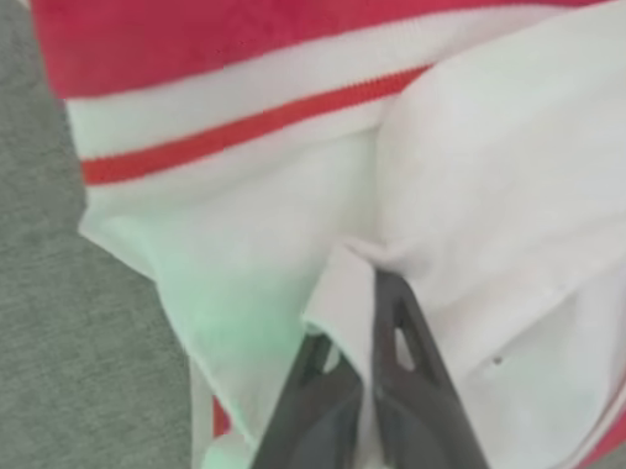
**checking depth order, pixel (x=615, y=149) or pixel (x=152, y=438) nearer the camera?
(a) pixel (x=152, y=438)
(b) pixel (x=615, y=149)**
b

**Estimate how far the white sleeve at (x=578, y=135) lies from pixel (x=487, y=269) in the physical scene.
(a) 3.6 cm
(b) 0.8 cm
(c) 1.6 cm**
a

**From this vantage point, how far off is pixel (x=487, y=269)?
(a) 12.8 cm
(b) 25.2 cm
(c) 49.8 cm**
a

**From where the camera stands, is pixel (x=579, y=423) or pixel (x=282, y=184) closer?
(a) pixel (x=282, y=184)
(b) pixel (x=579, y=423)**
a

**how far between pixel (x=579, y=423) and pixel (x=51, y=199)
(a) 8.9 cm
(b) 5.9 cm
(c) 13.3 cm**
c

